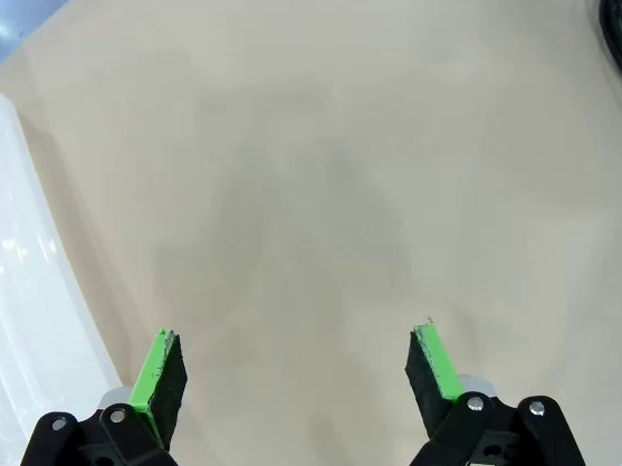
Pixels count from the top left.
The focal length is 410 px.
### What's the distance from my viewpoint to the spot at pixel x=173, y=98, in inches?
10.4

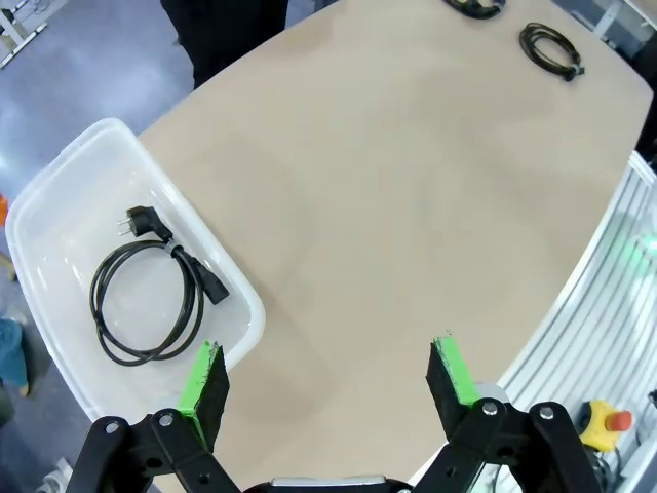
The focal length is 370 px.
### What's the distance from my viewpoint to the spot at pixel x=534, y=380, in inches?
21.4

